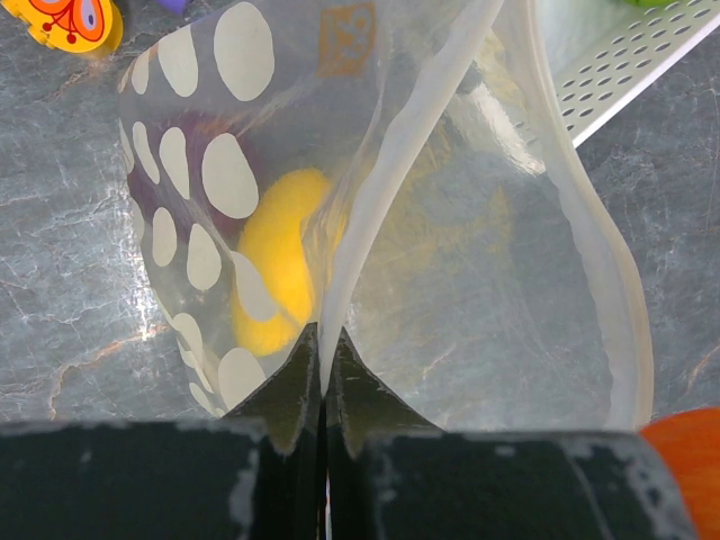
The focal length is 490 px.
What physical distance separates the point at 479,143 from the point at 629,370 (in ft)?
0.870

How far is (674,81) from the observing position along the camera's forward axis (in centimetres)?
38.5

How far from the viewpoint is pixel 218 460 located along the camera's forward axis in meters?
0.031

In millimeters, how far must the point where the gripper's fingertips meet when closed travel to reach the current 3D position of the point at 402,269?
219

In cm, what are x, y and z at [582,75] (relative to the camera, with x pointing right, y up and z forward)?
(14.6, 12.8, 32.9)

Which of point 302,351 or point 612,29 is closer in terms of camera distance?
point 302,351

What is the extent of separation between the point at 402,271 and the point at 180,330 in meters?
0.162

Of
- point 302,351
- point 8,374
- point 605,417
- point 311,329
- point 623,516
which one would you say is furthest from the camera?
point 605,417

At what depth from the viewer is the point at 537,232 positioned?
388 millimetres

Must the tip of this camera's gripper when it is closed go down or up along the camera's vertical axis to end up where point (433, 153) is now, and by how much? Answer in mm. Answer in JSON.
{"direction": "up", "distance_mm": 101}

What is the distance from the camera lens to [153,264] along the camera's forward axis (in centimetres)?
29.8

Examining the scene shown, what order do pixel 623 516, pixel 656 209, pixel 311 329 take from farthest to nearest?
pixel 656 209 > pixel 311 329 > pixel 623 516

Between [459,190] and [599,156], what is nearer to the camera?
[459,190]

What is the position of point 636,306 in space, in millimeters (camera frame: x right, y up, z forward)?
(240, -32, 436)

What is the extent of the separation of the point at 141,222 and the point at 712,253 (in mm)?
473

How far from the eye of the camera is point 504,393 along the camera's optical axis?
16.62 inches

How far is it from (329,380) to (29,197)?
27.2 centimetres

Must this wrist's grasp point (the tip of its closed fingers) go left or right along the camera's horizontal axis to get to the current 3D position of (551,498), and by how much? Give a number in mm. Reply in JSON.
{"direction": "right", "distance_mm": 23}

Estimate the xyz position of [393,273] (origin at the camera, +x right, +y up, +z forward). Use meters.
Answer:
(0.024, -0.003, 0.362)

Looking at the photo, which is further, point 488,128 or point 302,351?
point 488,128

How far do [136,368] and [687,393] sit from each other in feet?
1.643

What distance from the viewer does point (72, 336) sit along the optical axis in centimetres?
30.8

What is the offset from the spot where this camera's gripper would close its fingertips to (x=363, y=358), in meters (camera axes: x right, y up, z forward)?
(0.013, -0.048, 0.225)

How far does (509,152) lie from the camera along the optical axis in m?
0.355

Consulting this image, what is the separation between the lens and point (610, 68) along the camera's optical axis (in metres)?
0.312

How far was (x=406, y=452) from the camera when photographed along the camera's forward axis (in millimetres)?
33
